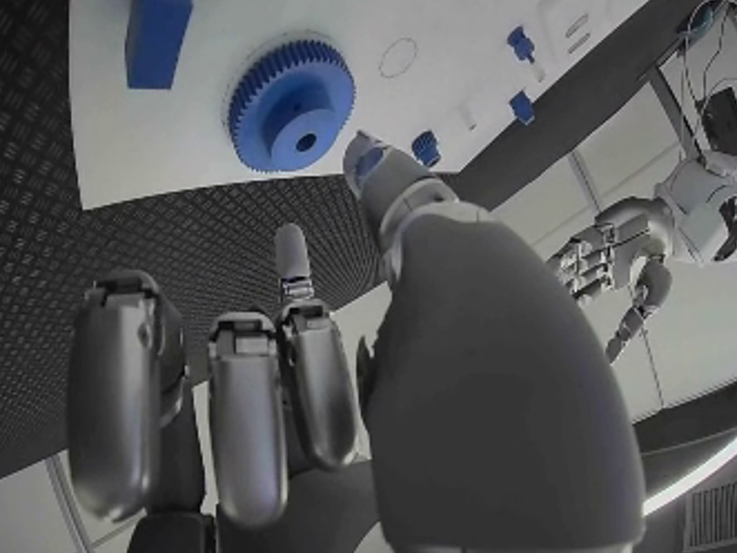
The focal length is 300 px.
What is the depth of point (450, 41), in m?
0.151
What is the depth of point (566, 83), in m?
0.317
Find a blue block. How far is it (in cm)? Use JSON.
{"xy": [159, 21], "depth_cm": 4.8}
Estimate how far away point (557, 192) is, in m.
1.390
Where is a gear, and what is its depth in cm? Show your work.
Position in the image: (290, 110)
Edges: (245, 165), (334, 48)
Apparent size = √((334 − 245)² + (165 − 48)²) = 147 px
True size ≈ 5.8 cm
Depth = focal length × true size ÷ apparent size = 300 × 5.8 ÷ 147 = 11.8 cm
